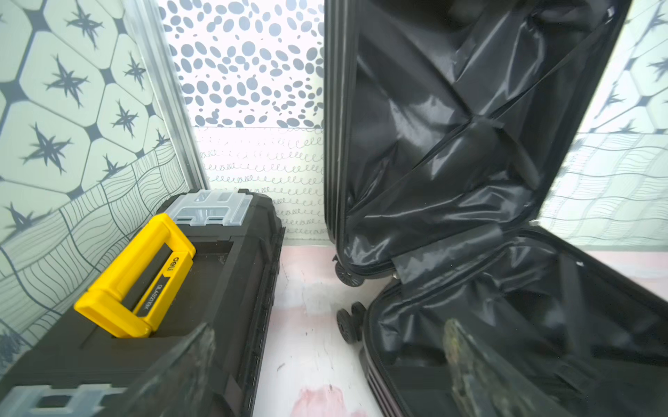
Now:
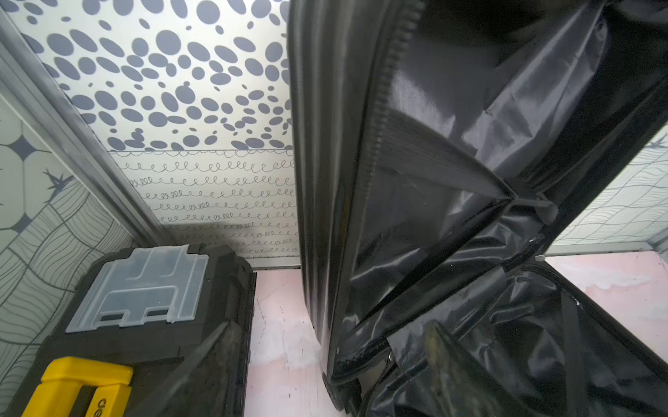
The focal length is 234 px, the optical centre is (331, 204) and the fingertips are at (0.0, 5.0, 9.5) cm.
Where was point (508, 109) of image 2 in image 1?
[473, 79]
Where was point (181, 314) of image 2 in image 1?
[232, 221]
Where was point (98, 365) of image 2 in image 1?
[179, 228]
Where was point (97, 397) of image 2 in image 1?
[173, 256]
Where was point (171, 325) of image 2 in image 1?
[225, 226]
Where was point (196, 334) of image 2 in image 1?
[243, 231]
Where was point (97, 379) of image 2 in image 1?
[177, 239]
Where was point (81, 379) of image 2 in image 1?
[170, 230]
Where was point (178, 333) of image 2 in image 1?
[230, 230]
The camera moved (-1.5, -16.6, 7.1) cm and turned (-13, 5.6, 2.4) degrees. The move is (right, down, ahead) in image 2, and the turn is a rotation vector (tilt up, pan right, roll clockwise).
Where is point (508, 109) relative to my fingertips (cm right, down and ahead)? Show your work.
In image 1: (473, 79)
Lens distortion: small, but non-square pixels can throw off triangulation
Estimated depth ≈ 23.4 cm
Right of the camera ≈ 17.8 cm
Down from the camera ≈ -8.9 cm
From the fingertips = (right, down, depth) - fingertips = (17.8, -8.9, 23.4) - (0.0, 5.0, 9.5) = (17.8, -13.9, 13.9) cm
Is that point where the fingertips would close? no
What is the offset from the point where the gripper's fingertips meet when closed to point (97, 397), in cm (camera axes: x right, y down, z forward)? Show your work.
In image 1: (173, 256)
Lens distortion: small
Corrected for the turn = (173, 256) rotated by (13, -5.6, -2.4) degrees = (144, 211)
Shift in y = 211 - 397 = -186 px
Pixels from centre = 211 - 204 = 7 px
Depth = (focal length × move down - pixels from centre × move ahead) / shift = (234 × (-16.6) - 7 × 7.1) / (-186) = (-3884.4 - 49.7) / (-186) = -3934.1 / (-186) = 21.2 cm
Right of the camera ≈ -21.3 cm
Down from the camera ≈ 16.5 cm
From the fingertips = (right, down, depth) - fingertips = (-21.3, 16.5, 21.2) - (0.0, 5.0, 9.5) = (-21.3, 11.5, 11.7) cm
Is that point where the fingertips would close? no
